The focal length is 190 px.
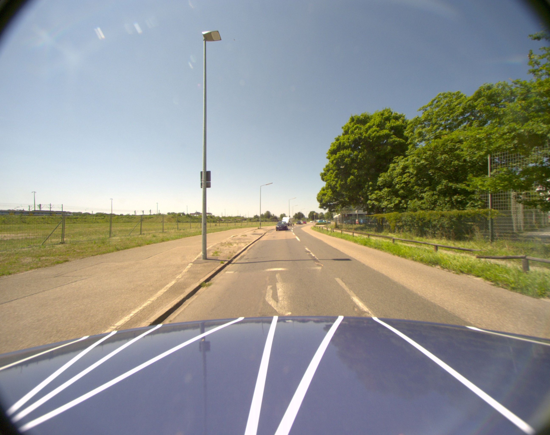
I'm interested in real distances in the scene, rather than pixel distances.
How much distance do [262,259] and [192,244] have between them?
6379 millimetres

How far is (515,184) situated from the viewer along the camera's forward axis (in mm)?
8504

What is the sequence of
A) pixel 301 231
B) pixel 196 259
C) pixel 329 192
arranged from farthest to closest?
1. pixel 329 192
2. pixel 301 231
3. pixel 196 259

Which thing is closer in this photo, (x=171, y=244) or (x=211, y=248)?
(x=211, y=248)

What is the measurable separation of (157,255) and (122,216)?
10.5 m

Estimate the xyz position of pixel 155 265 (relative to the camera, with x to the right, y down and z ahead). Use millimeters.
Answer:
(-4330, 1639, 6904)

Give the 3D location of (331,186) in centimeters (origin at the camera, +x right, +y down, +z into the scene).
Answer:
(710, -420, 2479)

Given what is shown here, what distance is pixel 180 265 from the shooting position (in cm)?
694

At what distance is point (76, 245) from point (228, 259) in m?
10.9

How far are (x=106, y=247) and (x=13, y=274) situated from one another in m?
4.74

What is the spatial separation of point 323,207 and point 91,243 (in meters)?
27.3

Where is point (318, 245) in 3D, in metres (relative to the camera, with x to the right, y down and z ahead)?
(2.50, 1.54, 11.47)

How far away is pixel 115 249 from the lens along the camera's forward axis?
29.5 ft

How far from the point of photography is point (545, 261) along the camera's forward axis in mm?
5992

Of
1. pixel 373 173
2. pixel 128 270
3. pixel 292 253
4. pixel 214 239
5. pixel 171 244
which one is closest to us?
pixel 128 270

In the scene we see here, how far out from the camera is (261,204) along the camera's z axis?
3702 centimetres

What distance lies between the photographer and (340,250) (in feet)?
31.4

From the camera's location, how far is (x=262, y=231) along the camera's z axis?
2879 centimetres

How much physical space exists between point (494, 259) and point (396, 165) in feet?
43.2

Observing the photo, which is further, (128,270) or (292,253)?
(292,253)

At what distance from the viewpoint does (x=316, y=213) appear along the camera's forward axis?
128ft

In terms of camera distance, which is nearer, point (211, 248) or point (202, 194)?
point (202, 194)

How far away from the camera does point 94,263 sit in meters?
7.13
